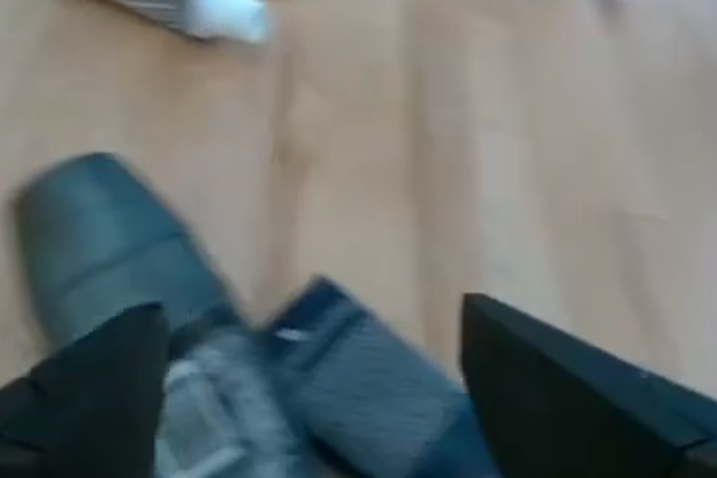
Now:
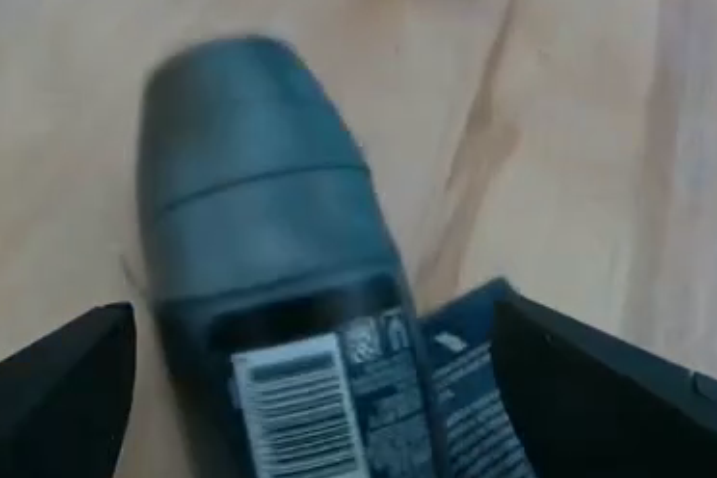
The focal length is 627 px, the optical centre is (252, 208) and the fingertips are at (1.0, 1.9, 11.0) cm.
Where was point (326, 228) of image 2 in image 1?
[167, 284]
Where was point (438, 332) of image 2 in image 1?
[279, 329]
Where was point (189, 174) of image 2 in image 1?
[62, 266]
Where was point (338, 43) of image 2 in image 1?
[154, 119]
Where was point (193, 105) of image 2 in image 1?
[50, 216]
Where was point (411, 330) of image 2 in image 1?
[252, 337]
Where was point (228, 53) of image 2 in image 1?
[68, 171]
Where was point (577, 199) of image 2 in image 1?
[366, 198]
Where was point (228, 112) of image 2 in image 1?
[77, 218]
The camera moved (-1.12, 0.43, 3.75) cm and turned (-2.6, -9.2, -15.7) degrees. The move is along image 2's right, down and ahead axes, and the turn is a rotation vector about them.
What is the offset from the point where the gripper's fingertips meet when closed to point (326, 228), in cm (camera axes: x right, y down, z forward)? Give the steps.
In image 1: (167, 284)
Lens distortion: small
With the camera's turn undone = (167, 284) rotated by (2.6, 9.2, 15.7) degrees = (254, 243)
Disparity in x = 254 - 326 = -72 px
Pixels from centre = 254 - 252 = 2 px
Depth = (focal length * move right - pixels from centre * move ahead) / disparity = (627 * (-1.12) - 2 * 3.75) / (-72) = (-702.24 - 7.5) / (-72) = -709.74 / (-72) = 9.9 cm
Right of the camera = (x - centre x) * depth / focal length = (326 - 252) * 9.9 / 627 = 1.2 cm
Down from the camera = (y - centre y) * depth / focal length = (228 - 208) * 9.9 / 627 = 0.3 cm
From the fingertips = (right, down, depth) - fingertips = (1.2, 0.3, 9.9) - (1.0, 1.9, 11.0) = (0.2, -1.6, -1.1) cm
Between the fingers? no
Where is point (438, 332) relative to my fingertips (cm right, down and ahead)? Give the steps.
In image 1: (279, 329)
Lens distortion: small
With the camera's turn undone = (279, 329) rotated by (2.6, 9.2, 15.7) degrees = (349, 318)
Disparity in x = 349 - 438 = -89 px
Pixels from centre = 349 - 252 = 97 px
Depth = (focal length * move right - pixels from centre * move ahead) / disparity = (627 * (-1.12) - 97 * 3.75) / (-89) = (-702.24 - 363.75) / (-89) = -1065.99 / (-89) = 12.0 cm
Right of the camera = (x - centre x) * depth / focal length = (438 - 252) * 12.0 / 627 = 3.6 cm
Down from the camera = (y - centre y) * depth / focal length = (332 - 208) * 12.0 / 627 = 2.4 cm
From the fingertips = (right, down, depth) - fingertips = (3.6, 2.4, 12.0) - (1.0, 1.9, 11.0) = (2.6, 0.5, 1.0) cm
Between the fingers? maybe
